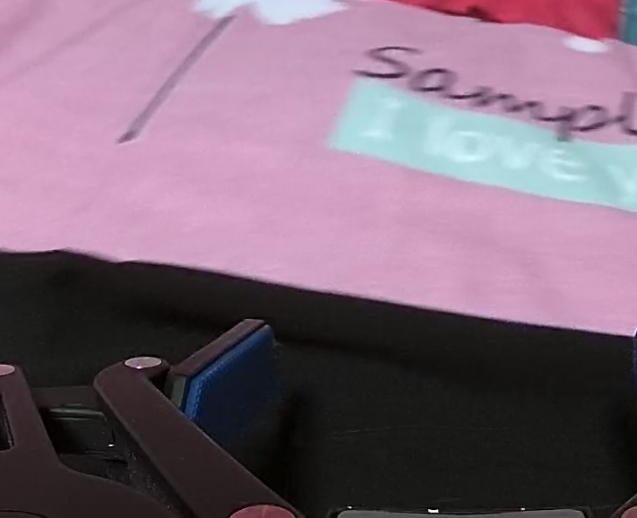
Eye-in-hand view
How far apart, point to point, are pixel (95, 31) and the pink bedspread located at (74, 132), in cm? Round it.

9 centimeters.

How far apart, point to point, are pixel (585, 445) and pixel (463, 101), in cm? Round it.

18 centimeters.

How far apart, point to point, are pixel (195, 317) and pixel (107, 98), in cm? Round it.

15 centimeters.

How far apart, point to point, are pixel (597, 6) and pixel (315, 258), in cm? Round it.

62 centimeters.

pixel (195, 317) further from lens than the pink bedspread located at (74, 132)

No.

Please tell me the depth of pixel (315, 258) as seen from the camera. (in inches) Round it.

10 inches.

